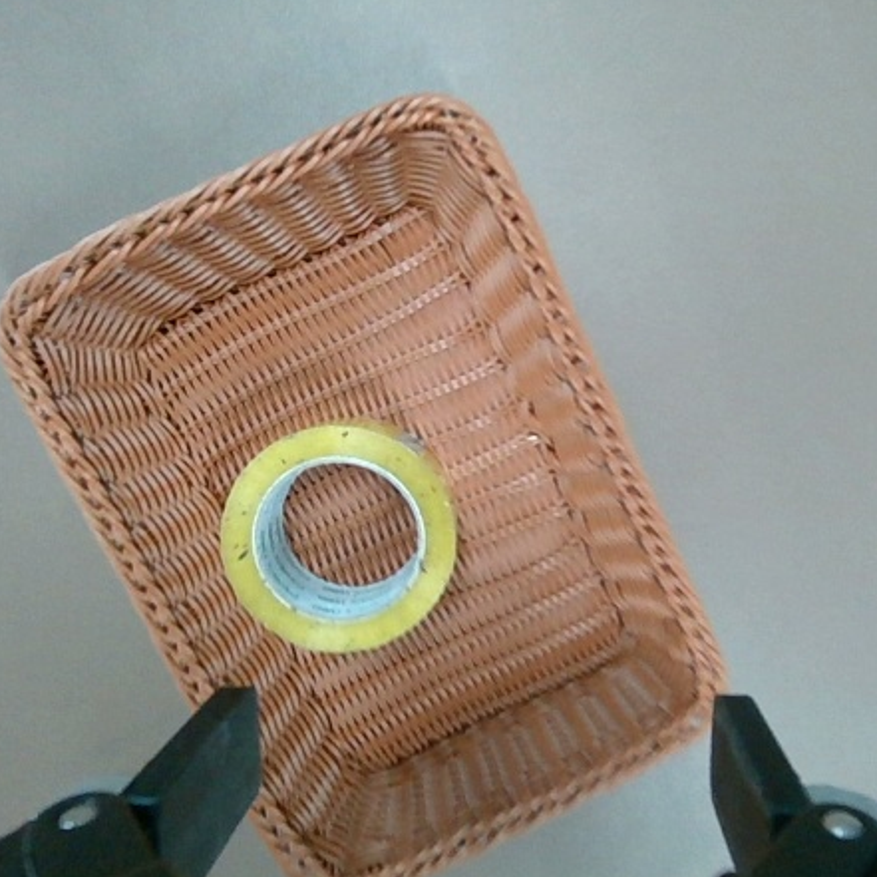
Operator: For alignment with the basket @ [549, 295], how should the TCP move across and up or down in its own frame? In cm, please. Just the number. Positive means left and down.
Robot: -1.7, -11.5
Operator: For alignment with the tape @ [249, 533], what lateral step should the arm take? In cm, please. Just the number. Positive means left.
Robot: 12.8
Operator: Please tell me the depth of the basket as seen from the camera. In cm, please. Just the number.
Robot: 36.6
